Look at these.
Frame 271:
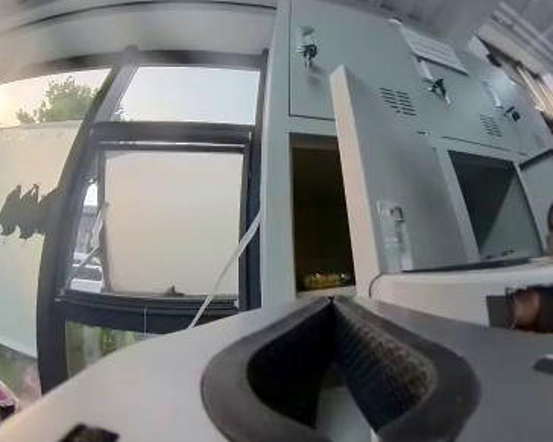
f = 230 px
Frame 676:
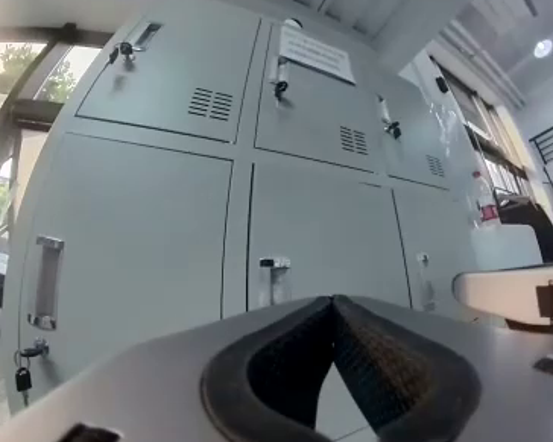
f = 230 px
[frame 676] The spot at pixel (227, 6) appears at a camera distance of 45 cm.
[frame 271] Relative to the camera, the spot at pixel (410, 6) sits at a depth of 102 cm.
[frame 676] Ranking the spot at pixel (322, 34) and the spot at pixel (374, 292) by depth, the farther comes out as the spot at pixel (322, 34).
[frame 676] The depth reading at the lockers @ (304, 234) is 35 cm.
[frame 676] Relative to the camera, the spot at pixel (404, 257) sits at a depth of 39 cm.
